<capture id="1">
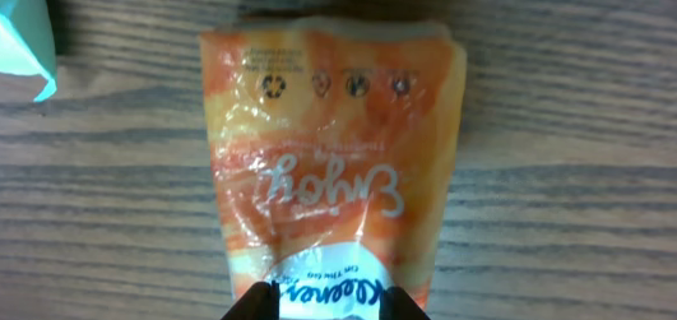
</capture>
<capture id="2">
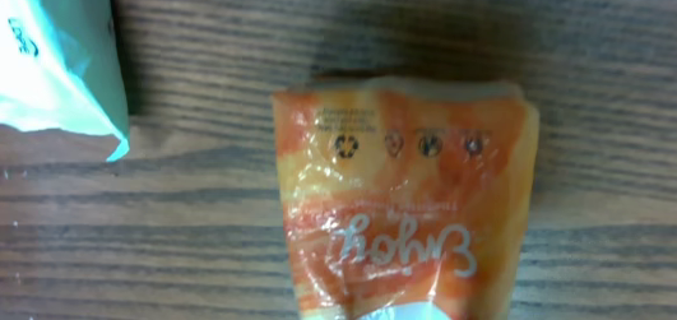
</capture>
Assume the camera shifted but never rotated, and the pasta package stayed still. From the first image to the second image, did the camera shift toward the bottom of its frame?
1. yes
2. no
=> 2
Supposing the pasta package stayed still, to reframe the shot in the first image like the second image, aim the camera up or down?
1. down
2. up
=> 2
